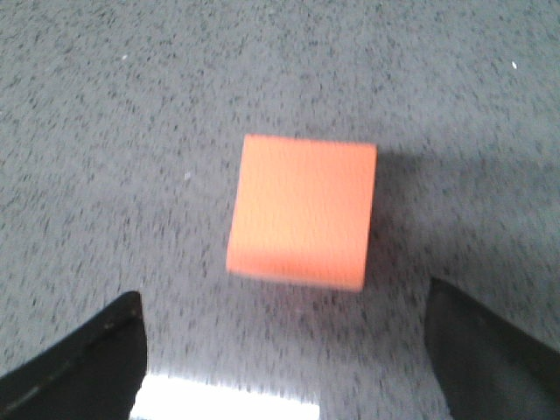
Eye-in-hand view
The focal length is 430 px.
Q: Is the gripper going to be short of the orange cube even after moving 0.2 m in the direction it points? Format: JSON
A: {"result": false}
